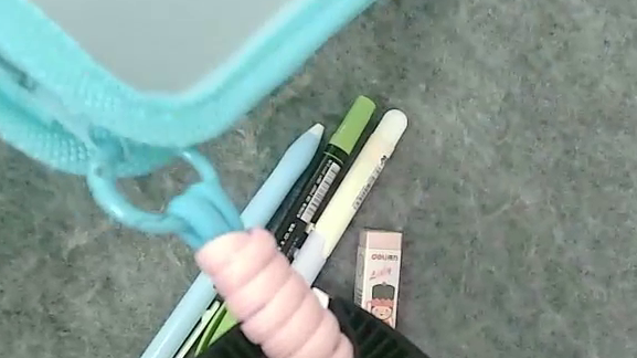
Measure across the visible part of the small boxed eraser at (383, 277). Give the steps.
Physical size ≈ 1.9 cm
Endpoints: (356, 276), (399, 279)
Size in the image = √((399 − 356)² + (279 − 276)²) = 43 px
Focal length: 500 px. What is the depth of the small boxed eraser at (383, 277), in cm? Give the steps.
Depth = focal length × physical size / size in the image = 500 × 1.9 / 43 = 22.1 cm
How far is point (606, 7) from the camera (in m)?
0.244
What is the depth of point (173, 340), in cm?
20.3
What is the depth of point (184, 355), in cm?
20.4
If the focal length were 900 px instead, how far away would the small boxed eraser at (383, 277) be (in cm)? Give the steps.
Depth = focal length × physical size / size in the image = 900 × 1.9 / 43 = 39.8 cm
